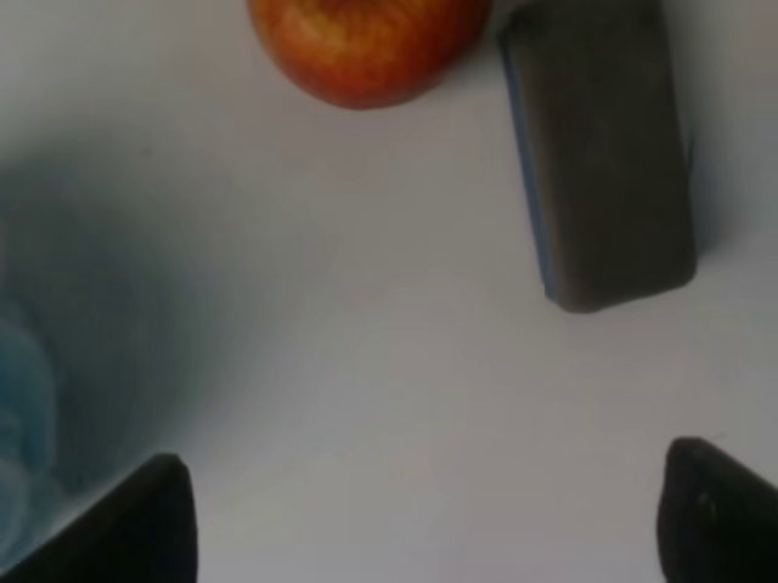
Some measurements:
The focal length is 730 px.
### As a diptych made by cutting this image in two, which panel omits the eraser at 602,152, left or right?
left

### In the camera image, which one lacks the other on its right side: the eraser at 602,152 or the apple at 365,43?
the eraser

